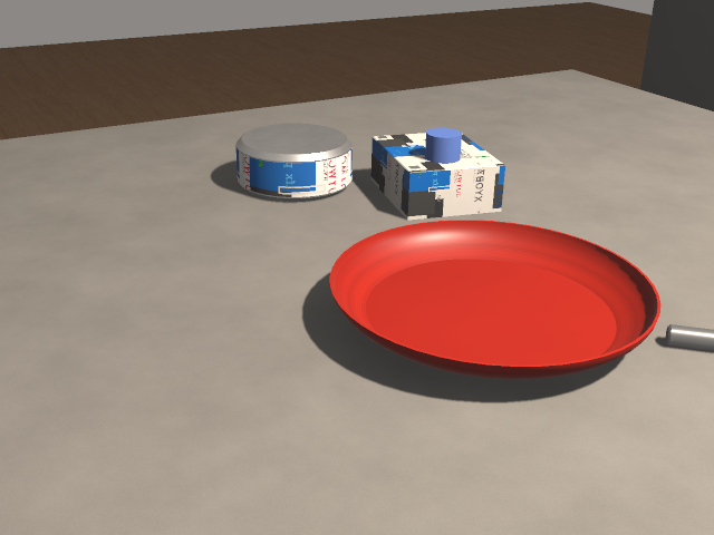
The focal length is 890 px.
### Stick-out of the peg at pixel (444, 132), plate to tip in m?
0.018m

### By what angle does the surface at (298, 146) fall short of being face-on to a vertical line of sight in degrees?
0°

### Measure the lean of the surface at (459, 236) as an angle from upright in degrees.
45°

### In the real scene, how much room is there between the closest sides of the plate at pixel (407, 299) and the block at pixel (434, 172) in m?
0.059m

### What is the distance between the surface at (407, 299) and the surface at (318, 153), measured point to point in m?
0.175m

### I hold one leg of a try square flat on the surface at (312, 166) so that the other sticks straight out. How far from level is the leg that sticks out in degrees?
2°

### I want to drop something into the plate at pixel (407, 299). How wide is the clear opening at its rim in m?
0.167m

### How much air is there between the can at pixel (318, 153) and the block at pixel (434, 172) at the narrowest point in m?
0.016m

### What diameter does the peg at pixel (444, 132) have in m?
0.024m

